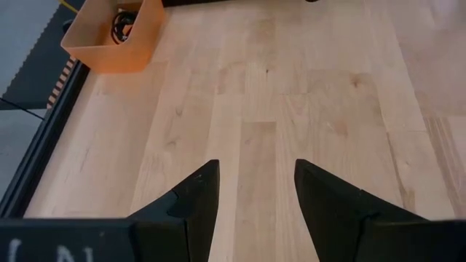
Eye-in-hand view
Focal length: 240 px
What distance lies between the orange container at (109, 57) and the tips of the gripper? 38.2 centimetres
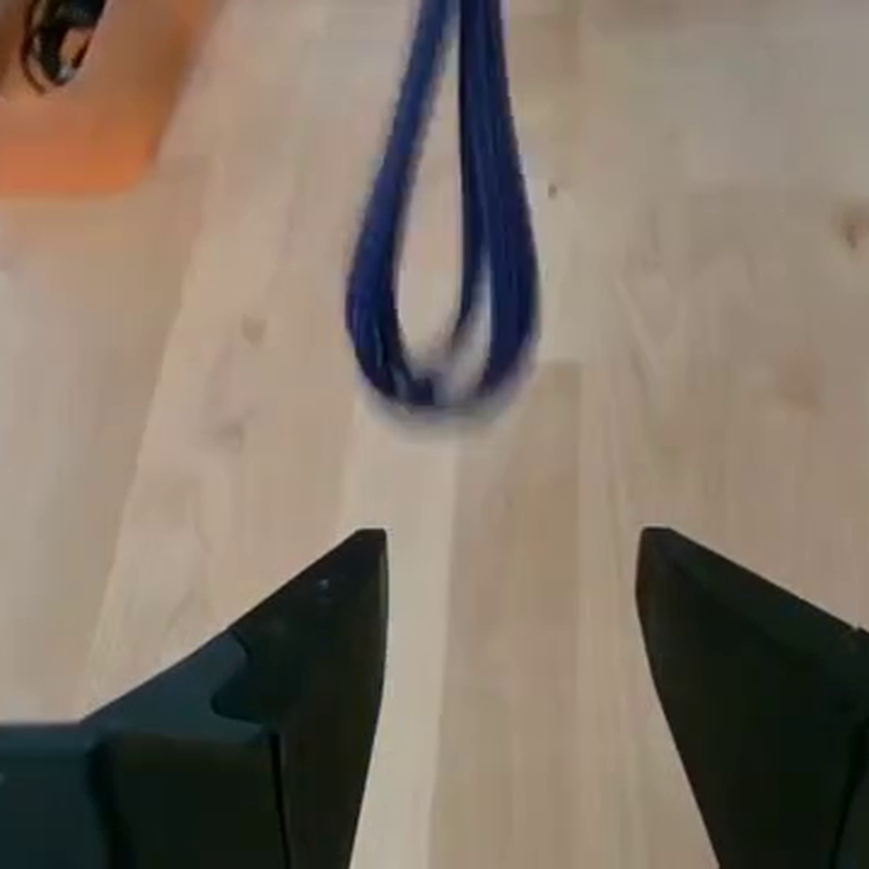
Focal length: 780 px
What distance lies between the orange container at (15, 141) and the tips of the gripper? 38.0 centimetres
